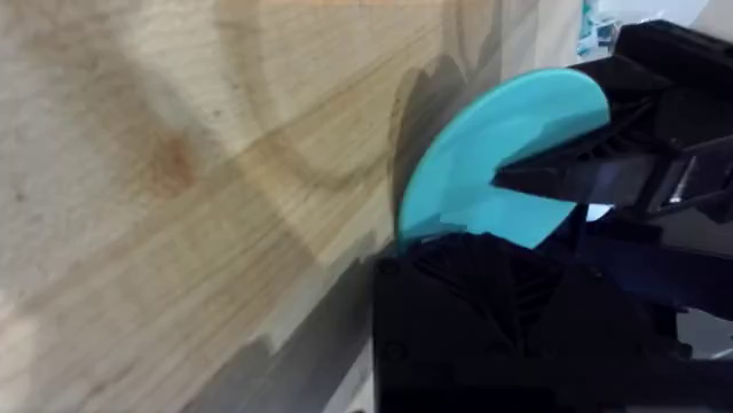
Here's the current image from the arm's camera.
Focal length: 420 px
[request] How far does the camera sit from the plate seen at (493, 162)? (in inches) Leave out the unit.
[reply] 7.2
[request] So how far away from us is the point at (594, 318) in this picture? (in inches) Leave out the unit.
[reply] 5.5
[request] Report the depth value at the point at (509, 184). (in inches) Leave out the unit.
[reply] 7.5
